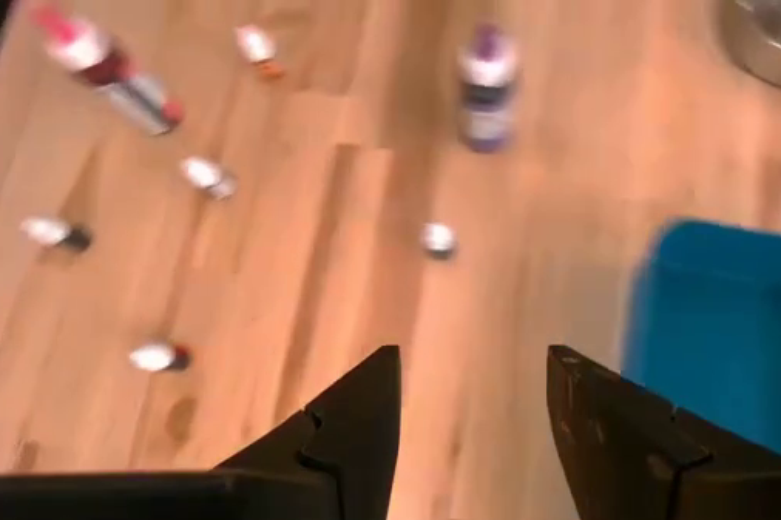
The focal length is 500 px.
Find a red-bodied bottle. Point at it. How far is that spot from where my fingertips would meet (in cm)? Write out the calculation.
Where the fingertips would meet: pixel (478, 364), depth ≈ 10.9 cm
Red-bodied bottle: pixel (81, 47), depth ≈ 31.0 cm
Forward = object depth - fingertip depth = 31.0 - 10.9 = 20.1 cm
Right of the fingertips ≈ -22.9 cm
Down from the fingertips ≈ -16.4 cm
Straight-line distance = √(forward² + right² + down²) = √(20.1² + (-22.9)² + (-16.4)²) = 34.6 cm
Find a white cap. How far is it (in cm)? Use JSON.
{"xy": [47, 230], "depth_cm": 35.3}
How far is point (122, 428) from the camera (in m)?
0.355
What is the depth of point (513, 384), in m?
0.340
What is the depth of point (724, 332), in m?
0.334
